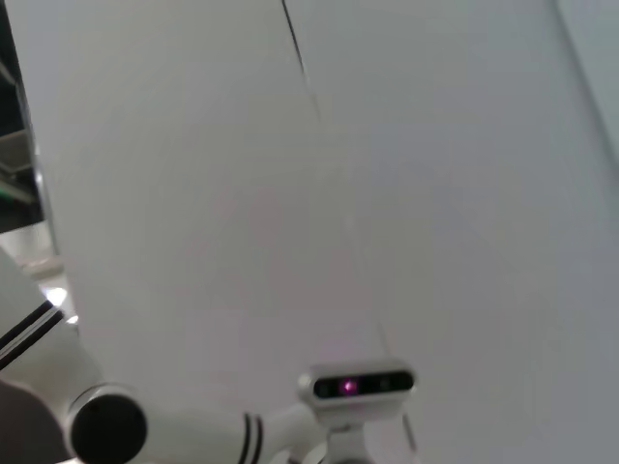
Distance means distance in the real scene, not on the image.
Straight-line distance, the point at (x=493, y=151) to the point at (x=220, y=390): fifty-three centimetres.
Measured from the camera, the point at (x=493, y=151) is eighty-eight centimetres away.
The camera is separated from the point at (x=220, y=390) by eighty-two centimetres.
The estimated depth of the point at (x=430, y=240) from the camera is eighty-six centimetres.
